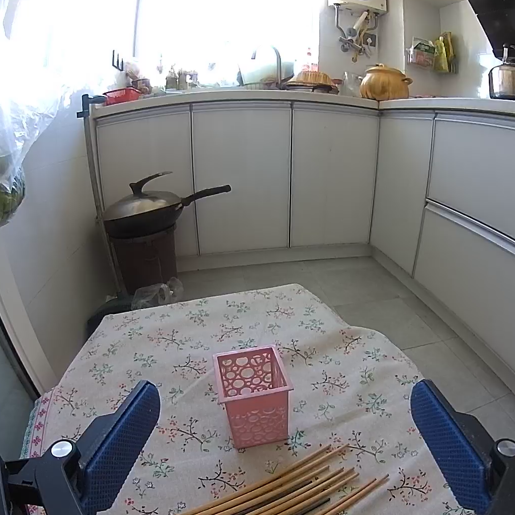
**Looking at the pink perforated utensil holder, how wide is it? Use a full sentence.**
The physical width of the pink perforated utensil holder comes out to 0.075 m.

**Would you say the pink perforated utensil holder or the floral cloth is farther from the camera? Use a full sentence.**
As for the pink perforated utensil holder and the floral cloth, the farther away is the floral cloth.

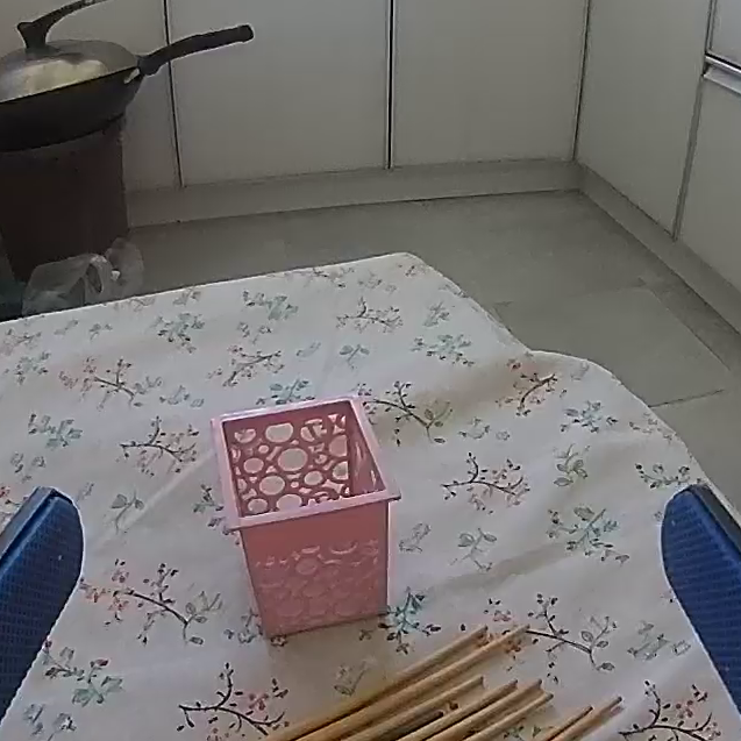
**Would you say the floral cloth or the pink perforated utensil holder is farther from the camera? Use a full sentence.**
As for the floral cloth and the pink perforated utensil holder, the farther away is the floral cloth.

